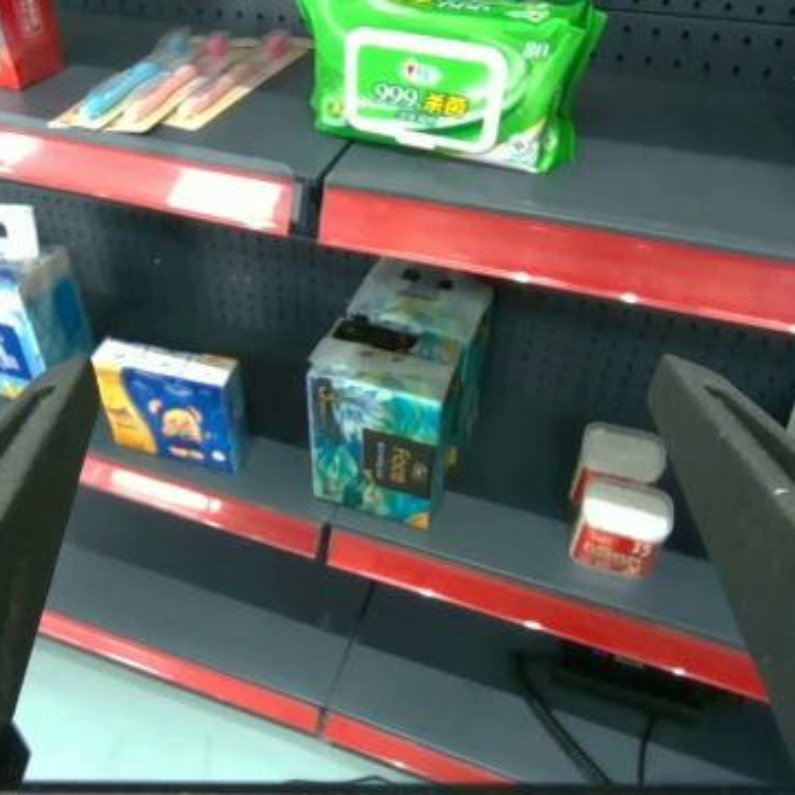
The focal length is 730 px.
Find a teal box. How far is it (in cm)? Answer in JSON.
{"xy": [12, 308], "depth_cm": 79.0}
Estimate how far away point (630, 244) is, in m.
0.455
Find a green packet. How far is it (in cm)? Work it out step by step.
Position in the image: (444, 73)
Opposite edges: (316, 86), (575, 86)
Size in the image = 575 − 316 = 259 px
Real size ≈ 18.2 cm
Depth = focal length × real size / size in the image = 730 × 18.2 / 259 = 51.3 cm
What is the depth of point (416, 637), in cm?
106.3
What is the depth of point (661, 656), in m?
0.692
